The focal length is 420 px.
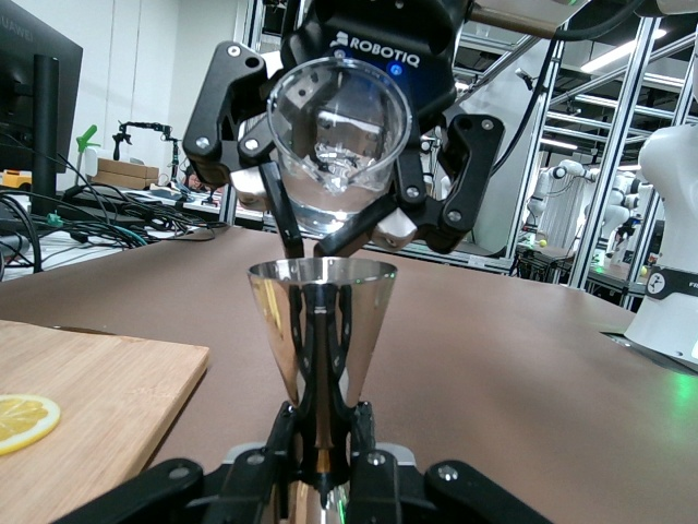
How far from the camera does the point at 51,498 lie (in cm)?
19.6

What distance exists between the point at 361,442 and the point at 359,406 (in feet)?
0.088

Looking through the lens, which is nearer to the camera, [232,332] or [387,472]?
[387,472]

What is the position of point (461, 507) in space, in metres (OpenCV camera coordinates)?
(0.025, 0.056, 0.097)

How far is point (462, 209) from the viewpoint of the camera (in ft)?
0.694

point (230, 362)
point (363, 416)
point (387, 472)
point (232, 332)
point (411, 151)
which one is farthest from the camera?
point (232, 332)

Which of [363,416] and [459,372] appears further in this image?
[459,372]

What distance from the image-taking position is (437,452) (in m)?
0.320

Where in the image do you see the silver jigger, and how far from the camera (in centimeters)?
(322,317), 11.3 centimeters

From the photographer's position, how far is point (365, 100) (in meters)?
0.189

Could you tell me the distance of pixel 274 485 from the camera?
113mm

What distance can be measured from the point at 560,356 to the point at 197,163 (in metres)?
0.593

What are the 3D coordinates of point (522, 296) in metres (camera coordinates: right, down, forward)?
(0.440, 0.077, 1.089)

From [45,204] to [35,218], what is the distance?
0.068 metres

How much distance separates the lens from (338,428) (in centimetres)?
12.8

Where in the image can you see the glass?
(338, 142)

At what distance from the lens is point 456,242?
215mm

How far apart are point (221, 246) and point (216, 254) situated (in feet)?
0.393

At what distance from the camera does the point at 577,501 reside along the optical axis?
291 millimetres
